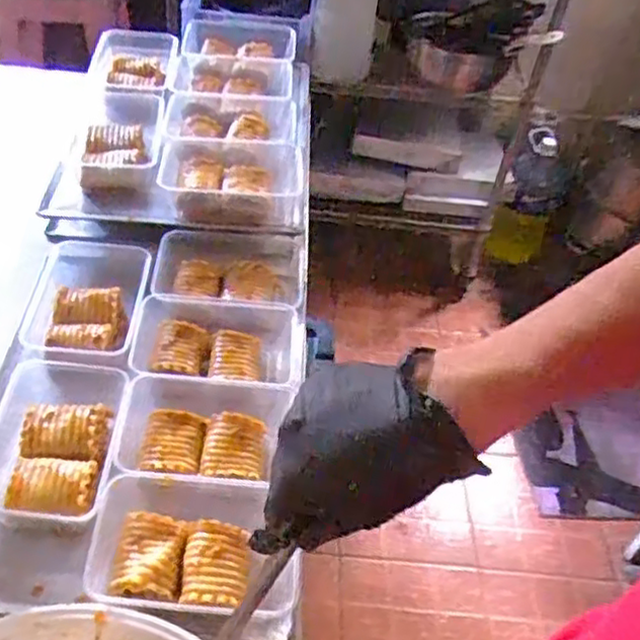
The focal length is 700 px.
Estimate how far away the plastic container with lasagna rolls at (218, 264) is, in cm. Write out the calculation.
Edge pixels: (156, 256), (306, 271)
Actual size: about 18.3 cm
Apparent size = sqrt((306 - 156)^2 + (271 - 256)^2) = 151 px
Distance = focal length * actual size / apparent size = 700 * 18.3 / 151 = 84.8 cm
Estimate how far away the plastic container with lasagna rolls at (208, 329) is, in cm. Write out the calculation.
Edge pixels: (133, 333), (303, 348)
Actual size: about 18.9 cm
Apparent size = sqrt((303 - 133)^2 + (348 - 333)^2) = 171 px
Distance = focal length * actual size / apparent size = 700 * 18.9 / 171 = 77.4 cm
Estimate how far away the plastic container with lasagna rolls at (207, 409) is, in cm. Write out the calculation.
Edge pixels: (120, 418), (277, 430)
Actual size: about 15.7 cm
Apparent size = sqrt((277 - 120)^2 + (430 - 418)^2) = 157 px
Distance = focal length * actual size / apparent size = 700 * 15.7 / 157 = 70.0 cm
